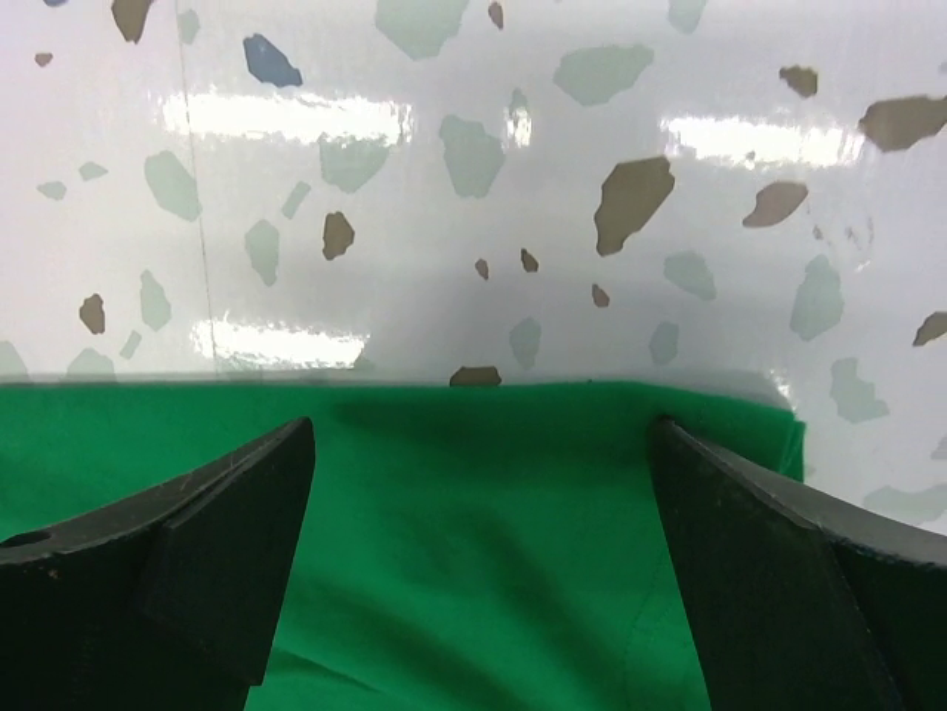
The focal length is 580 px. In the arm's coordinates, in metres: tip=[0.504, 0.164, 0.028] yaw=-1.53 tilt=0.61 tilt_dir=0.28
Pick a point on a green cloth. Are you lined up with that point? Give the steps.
Green cloth: at (481, 569)
Spot straight below the gripper: (486, 419)
Gap right in the image ≈ -0.002 m
Gap up in the image ≈ -0.050 m
Image right, in the arm's axes = (cos(yaw), sin(yaw)) = (cos(-1.53), sin(-1.53)) = (0.041, -0.999)
Image up, in the arm's axes = (-sin(yaw), cos(yaw)) = (0.999, 0.041)
Move = gap right · image right + gap up · image up = -0.002 · (0.041, -0.999) + (-0.050) · (0.999, 0.041) = (-0.050, 0.000) m
Target = tip + move = (0.504, 0.164) + (-0.050, 0.000) = (0.454, 0.164) m
Distance to move = √((-0.050)² + 0.000²) = 0.050 m
Lined up (within 0.02 m)? 0.050 ≥ 0.02, so no
